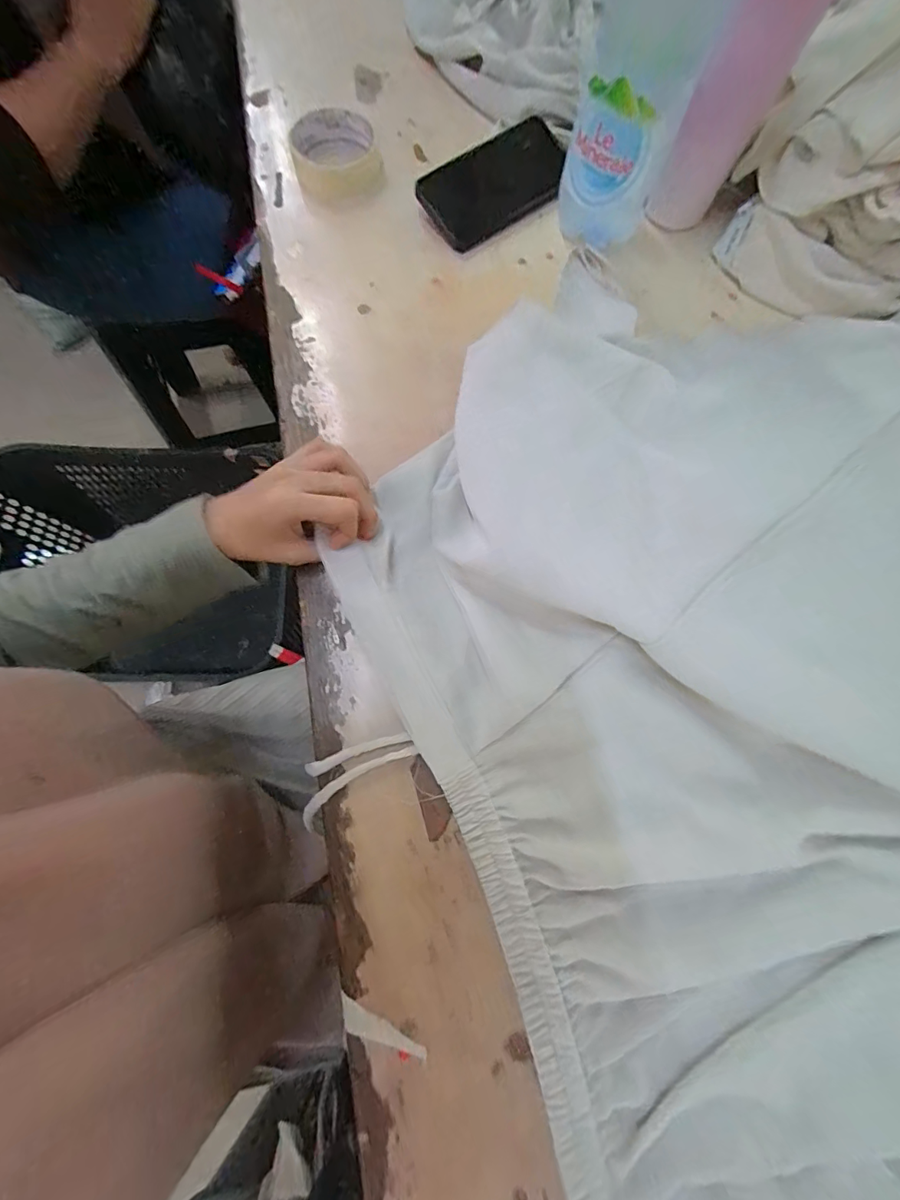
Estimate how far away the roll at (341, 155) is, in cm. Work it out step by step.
Edge pixels: (336, 107), (336, 204)
Real span across the line of sight: about 9.9 cm
Span in the image = 204 - 107 = 97 px
Focal length: about 450 px
Distance = focal length * real span / span in the image = 450 * 9.9 / 97 = 45.9 cm
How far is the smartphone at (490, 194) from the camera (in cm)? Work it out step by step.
Edge pixels: (431, 224), (561, 146)
Real span across the line of sight: about 15.1 cm
Span in the image = sqrt((561 - 431)^2 + (224 - 146)^2) = 152 px
Distance = focal length * real span / span in the image = 450 * 15.1 / 152 = 44.7 cm
